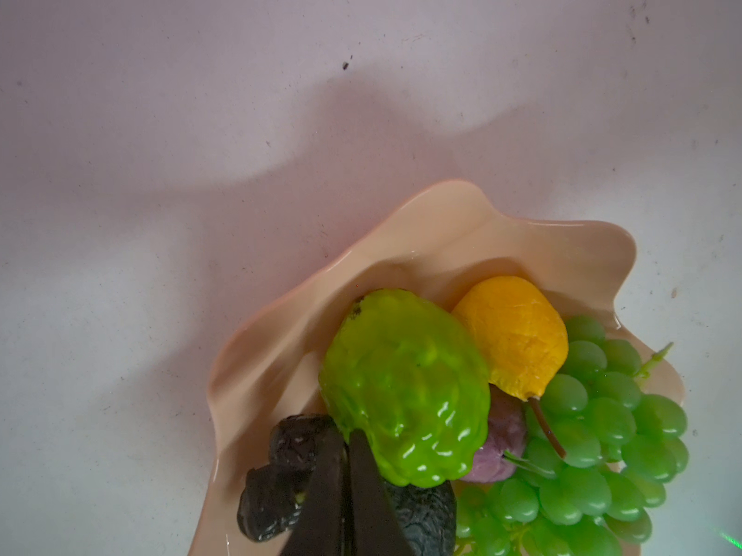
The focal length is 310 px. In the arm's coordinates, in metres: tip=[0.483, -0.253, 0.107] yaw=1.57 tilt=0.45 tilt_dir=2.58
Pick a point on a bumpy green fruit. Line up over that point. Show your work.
Bumpy green fruit: at (403, 379)
Going straight down, the gripper lands at: (318, 392)
Error right in the image ≈ 0.028 m
Error up in the image ≈ 0.013 m
Image right, in the arm's axes = (cos(yaw), sin(yaw)) = (cos(1.57), sin(1.57)) = (0.001, 1.000)
Image up, in the arm's axes = (-sin(yaw), cos(yaw)) = (-1.000, 0.001)
Move = error right × image right + error up × image up = 0.028 × (0.001, 1.000) + 0.013 × (-1.000, 0.001) = (-0.013, 0.028) m
Goal = tip + move = (0.483, -0.253) + (-0.013, 0.028) = (0.470, -0.225) m
Distance to move = √((-0.013)² + 0.028²) = 0.031 m
Lined up already (within 0.02 m)? 0.031 ≥ 0.02, so no
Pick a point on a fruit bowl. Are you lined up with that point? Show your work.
Fruit bowl: at (446, 242)
Going straight down, the gripper lands at: (318, 392)
Error right in the image ≈ 0.063 m
Error up in the image ≈ 0.060 m
Image right, in the arm's axes = (cos(yaw), sin(yaw)) = (cos(1.57), sin(1.57)) = (0.001, 1.000)
Image up, in the arm's axes = (-sin(yaw), cos(yaw)) = (-1.000, 0.001)
Move = error right × image right + error up × image up = 0.063 × (0.001, 1.000) + 0.060 × (-1.000, 0.001) = (-0.060, 0.063) m
Goal = tip + move = (0.483, -0.253) + (-0.060, 0.063) = (0.423, -0.190) m
Distance to move = √((-0.060)² + 0.063²) = 0.087 m
Lined up (within 0.02 m)? 0.087 ≥ 0.02, so no
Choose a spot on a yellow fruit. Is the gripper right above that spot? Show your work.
Yellow fruit: at (505, 311)
Going straight down, the gripper lands at: (318, 392)
Error right in the image ≈ 0.088 m
Error up in the image ≈ 0.029 m
Image right, in the arm's axes = (cos(yaw), sin(yaw)) = (cos(1.57), sin(1.57)) = (0.001, 1.000)
Image up, in the arm's axes = (-sin(yaw), cos(yaw)) = (-1.000, 0.001)
Move = error right × image right + error up × image up = 0.088 × (0.001, 1.000) + 0.029 × (-1.000, 0.001) = (-0.029, 0.088) m
Goal = tip + move = (0.483, -0.253) + (-0.029, 0.088) = (0.454, -0.165) m
Distance to move = √((-0.029)² + 0.088²) = 0.093 m
Lined up (within 0.02 m)? 0.093 ≥ 0.02, so no
